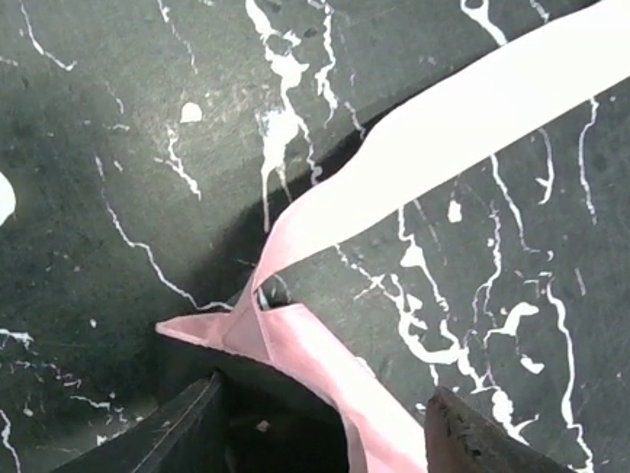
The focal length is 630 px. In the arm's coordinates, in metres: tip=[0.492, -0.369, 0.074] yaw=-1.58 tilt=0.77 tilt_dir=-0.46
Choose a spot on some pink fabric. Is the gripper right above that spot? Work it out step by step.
Pink fabric: at (571, 58)
Spot straight below the gripper: (271, 344)
Offset right in the image ≈ 0.110 m
Offset up in the image ≈ 0.089 m
Image right, in the arm's axes = (cos(yaw), sin(yaw)) = (cos(-1.58), sin(-1.58)) = (-0.009, -1.000)
Image up, in the arm's axes = (-sin(yaw), cos(yaw)) = (1.000, -0.009)
Move = offset right × image right + offset up × image up = 0.110 × (-0.009, -1.000) + 0.089 × (1.000, -0.009) = (0.088, -0.111) m
Goal = tip + move = (0.492, -0.369) + (0.088, -0.111) = (0.580, -0.480) m
Length of the move = √(0.088² + (-0.111)²) = 0.142 m
Lined up (within 0.02 m)? 0.142 ≥ 0.02, so no
